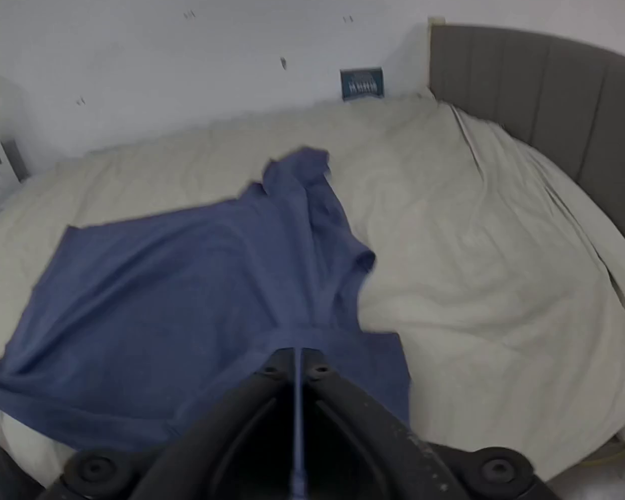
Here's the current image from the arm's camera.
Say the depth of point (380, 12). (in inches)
Point (380, 12) sits about 33 in away.
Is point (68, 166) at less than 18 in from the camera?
No.
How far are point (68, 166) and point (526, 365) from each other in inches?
They're about 60 in apart.
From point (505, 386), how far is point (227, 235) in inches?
approx 16 in
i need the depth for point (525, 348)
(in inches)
Roughly 10 in from the viewpoint.
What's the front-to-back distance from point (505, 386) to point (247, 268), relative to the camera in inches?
6 in behind.
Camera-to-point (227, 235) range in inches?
Approximately 17 in.
